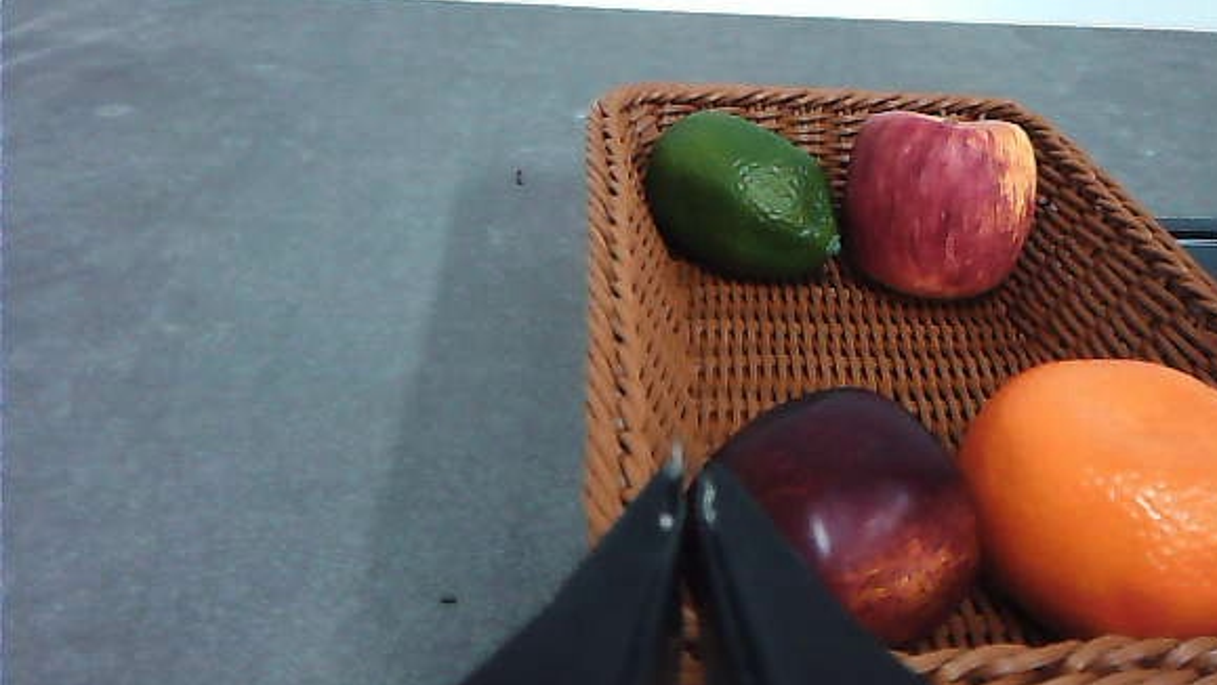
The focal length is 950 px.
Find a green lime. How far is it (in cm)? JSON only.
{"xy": [740, 194], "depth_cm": 35.3}
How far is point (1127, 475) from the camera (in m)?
0.21
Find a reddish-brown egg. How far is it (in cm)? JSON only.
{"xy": [862, 507], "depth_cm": 20.2}
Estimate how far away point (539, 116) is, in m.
0.54
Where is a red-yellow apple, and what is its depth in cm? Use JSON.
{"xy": [940, 202], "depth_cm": 33.8}
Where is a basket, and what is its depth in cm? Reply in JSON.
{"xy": [633, 309], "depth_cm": 26.3}
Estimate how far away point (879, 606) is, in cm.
19.9
